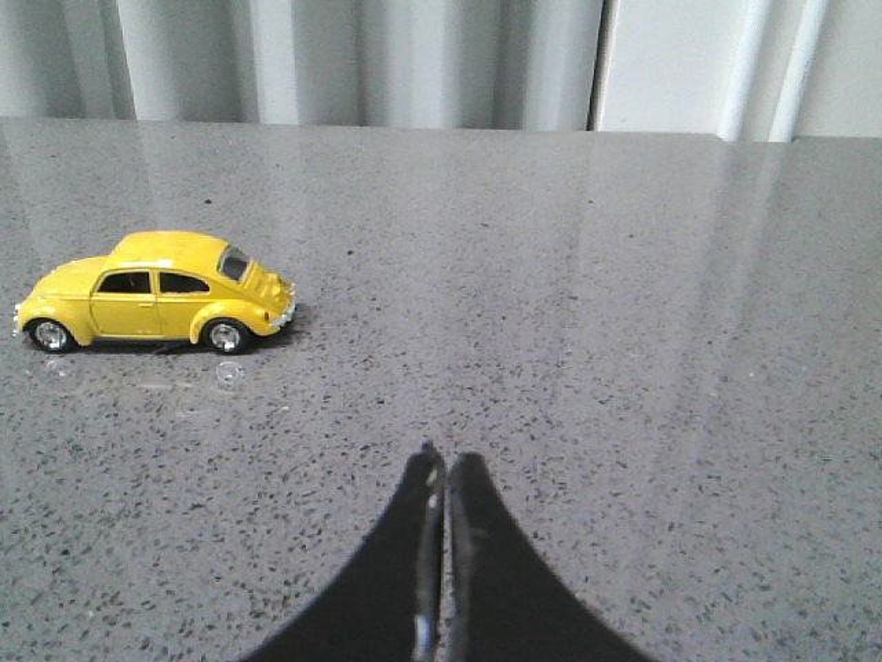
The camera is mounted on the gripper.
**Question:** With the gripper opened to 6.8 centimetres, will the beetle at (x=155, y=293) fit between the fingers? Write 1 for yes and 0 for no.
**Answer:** 1

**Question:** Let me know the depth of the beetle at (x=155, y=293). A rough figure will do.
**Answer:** That's 0.27 metres.

